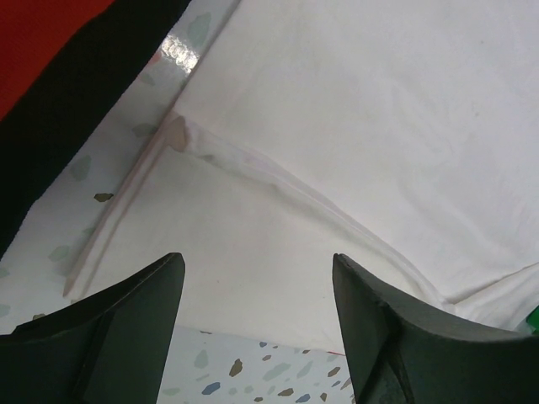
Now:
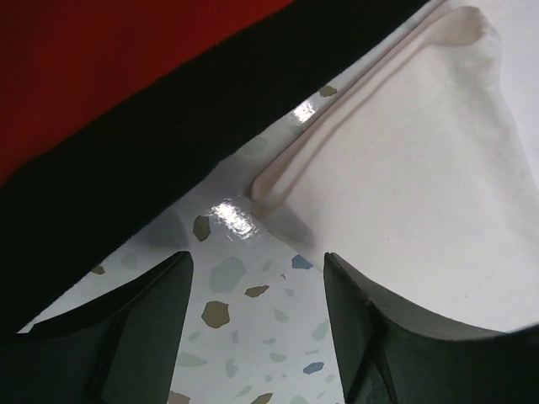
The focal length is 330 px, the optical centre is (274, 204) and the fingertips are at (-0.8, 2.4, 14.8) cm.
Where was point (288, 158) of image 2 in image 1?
[88, 250]
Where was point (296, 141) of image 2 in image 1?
[91, 237]
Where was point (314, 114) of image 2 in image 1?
[98, 215]
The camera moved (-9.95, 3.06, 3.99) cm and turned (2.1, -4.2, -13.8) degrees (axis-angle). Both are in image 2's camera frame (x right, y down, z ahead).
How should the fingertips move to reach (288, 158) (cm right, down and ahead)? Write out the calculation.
Match in image 1: (88, 250)
Lens distortion: small
With the camera's turn undone = (88, 250) rotated by (-2.1, 4.2, 13.8) degrees = (111, 219)
Disparity in x = 111 - 288 = -177 px
Pixels from centre = 111 - 274 = -163 px
Depth = (focal length * move right - pixels from centre * move ahead) / disparity = (330 * (-9.95) - (-163) * 3.99) / (-177) = (-3283.5 - (-650.37)) / (-177) = -2633.13 / (-177) = 14.9 cm
Right of the camera = (x - centre x) * depth / focal length = (288 - 274) * 14.9 / 330 = 0.6 cm
Down from the camera = (y - centre y) * depth / focal length = (158 - 204) * 14.9 / 330 = -2.1 cm
Offset = (right, down, depth) - fingertips = (0.6, -2.1, 14.9) - (-0.8, 2.4, 14.8) = (1.4, -4.5, 0.1) cm
If I closed now, would that point be between the fingertips? no
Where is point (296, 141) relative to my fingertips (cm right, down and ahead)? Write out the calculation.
Match in image 1: (91, 237)
Lens distortion: small
With the camera's turn undone = (91, 237) rotated by (-2.1, 4.2, 13.8) degrees = (117, 207)
Disparity in x = 117 - 296 = -179 px
Pixels from centre = 117 - 274 = -157 px
Depth = (focal length * move right - pixels from centre * move ahead) / disparity = (330 * (-9.95) - (-157) * 3.99) / (-179) = (-3283.5 - (-626.43)) / (-179) = -2657.07 / (-179) = 14.8 cm
Right of the camera = (x - centre x) * depth / focal length = (296 - 274) * 14.8 / 330 = 1.0 cm
Down from the camera = (y - centre y) * depth / focal length = (141 - 204) * 14.8 / 330 = -2.8 cm
Offset = (right, down, depth) - fingertips = (1.0, -2.8, 14.8) - (-0.8, 2.4, 14.8) = (1.8, -5.2, 0.0) cm
If I closed now, would that point be between the fingertips? no
